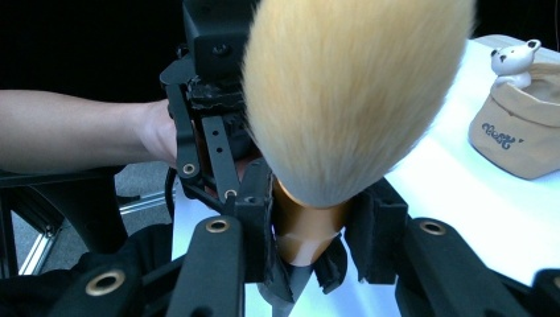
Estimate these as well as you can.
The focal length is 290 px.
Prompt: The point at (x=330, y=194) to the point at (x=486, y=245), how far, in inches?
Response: approximately 8.5 in

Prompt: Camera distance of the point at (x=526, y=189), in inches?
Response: approximately 9.7 in

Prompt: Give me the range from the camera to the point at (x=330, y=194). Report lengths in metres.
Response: approximately 0.068 m

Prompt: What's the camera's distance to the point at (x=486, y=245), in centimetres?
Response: approximately 21.6 cm

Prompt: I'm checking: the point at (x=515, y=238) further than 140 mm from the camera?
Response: yes

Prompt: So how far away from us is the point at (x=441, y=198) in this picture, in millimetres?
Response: approximately 252 mm

